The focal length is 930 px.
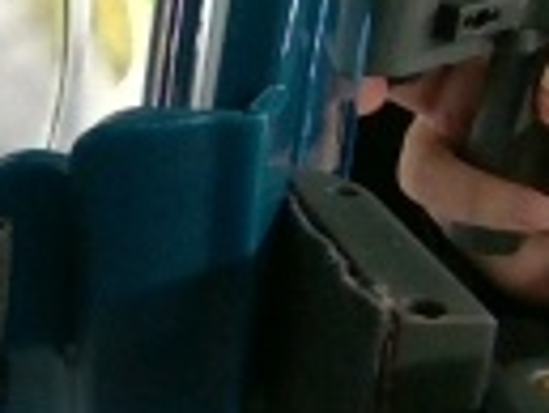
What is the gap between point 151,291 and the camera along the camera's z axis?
9.3cm

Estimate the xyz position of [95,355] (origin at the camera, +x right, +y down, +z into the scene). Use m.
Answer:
(-0.018, 0.015, 0.094)

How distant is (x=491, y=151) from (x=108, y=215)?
0.219 metres

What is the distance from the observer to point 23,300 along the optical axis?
0.322ft

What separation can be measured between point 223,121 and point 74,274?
0.89 inches

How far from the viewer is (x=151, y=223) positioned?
92 mm

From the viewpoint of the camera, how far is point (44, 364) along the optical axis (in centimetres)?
9.9

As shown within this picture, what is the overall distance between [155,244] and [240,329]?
12 mm

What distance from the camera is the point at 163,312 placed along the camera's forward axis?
93 millimetres

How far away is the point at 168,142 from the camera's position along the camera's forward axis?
0.091 metres

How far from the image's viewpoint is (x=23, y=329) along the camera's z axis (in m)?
0.099

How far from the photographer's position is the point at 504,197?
299mm

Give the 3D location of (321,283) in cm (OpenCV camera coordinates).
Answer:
(0.4, 0.7, 8.8)

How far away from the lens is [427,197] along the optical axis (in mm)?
317

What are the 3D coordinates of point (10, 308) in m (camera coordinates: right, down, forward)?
(-0.029, 0.011, 0.098)
